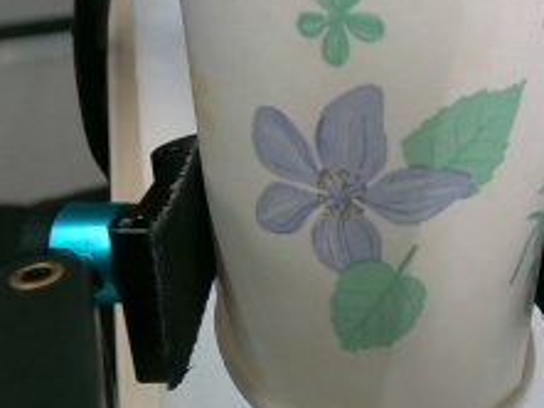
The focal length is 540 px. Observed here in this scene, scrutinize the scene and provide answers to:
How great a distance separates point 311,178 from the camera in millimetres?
72

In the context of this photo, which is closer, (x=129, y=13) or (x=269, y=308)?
(x=269, y=308)

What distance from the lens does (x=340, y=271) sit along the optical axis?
76mm

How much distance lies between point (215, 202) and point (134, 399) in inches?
4.53

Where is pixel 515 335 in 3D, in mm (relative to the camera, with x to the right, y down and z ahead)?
(40, 22, 86)

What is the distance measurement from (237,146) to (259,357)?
3.7 centimetres

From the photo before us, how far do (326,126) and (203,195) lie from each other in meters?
0.033

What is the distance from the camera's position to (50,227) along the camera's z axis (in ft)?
0.275

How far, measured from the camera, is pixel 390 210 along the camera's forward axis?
0.232 feet

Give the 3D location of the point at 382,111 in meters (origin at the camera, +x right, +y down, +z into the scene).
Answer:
(0.014, -0.011, 0.066)

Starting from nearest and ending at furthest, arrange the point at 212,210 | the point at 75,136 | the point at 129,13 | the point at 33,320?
the point at 33,320, the point at 212,210, the point at 129,13, the point at 75,136

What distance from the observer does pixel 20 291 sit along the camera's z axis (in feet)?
0.229

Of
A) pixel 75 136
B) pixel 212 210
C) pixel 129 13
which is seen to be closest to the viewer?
pixel 212 210

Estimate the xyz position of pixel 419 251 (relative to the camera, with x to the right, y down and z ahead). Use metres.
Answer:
(0.021, 0.007, 0.073)

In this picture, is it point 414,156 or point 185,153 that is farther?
point 185,153

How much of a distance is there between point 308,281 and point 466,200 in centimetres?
2.5

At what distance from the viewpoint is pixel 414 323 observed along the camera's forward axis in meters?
0.077

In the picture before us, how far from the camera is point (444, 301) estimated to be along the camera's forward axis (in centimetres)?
7.6

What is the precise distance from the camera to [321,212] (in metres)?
0.074

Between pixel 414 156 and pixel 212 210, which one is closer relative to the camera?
pixel 414 156

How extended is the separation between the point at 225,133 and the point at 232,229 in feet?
0.053

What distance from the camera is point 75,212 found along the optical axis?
0.086 m
